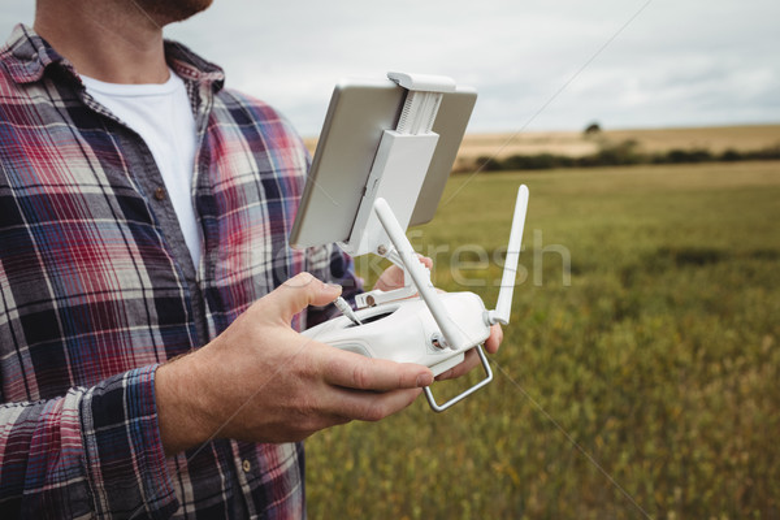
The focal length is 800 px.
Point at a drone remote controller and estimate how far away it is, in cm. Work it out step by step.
Pixel: (384, 234)
Edge pixels: (404, 76), (433, 408)
Size in the image = sqrt((433 - 404)^2 + (408 - 76)^2) = 333 px
Real size ≈ 22.5 cm
Distance = focal length * real size / size in the image = 800 * 22.5 / 333 = 54.1 cm
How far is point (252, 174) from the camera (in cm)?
68.6
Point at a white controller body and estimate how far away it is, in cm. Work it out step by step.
Pixel: (408, 330)
Edge pixels: (303, 334), (489, 326)
Size in the image = sqrt((489 - 303)^2 + (334 - 326)^2) = 186 px
Real size ≈ 12.0 cm
Distance = focal length * real size / size in the image = 800 * 12.0 / 186 = 51.6 cm
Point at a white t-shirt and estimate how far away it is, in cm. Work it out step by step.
Pixel: (160, 138)
Edge pixels: (137, 86), (196, 268)
Size in the image = sqrt((196 - 137)^2 + (268 - 86)^2) = 191 px
Real size ≈ 15.7 cm
Distance = focal length * real size / size in the image = 800 * 15.7 / 191 = 65.8 cm
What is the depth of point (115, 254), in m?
0.577
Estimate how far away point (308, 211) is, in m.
0.526
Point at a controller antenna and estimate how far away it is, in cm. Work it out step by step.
Pixel: (510, 263)
Edge pixels: (498, 323), (524, 185)
Size in the image = sqrt((524 - 498)^2 + (323 - 185)^2) = 140 px
Real size ≈ 10.0 cm
Distance = focal length * real size / size in the image = 800 * 10.0 / 140 = 57.1 cm
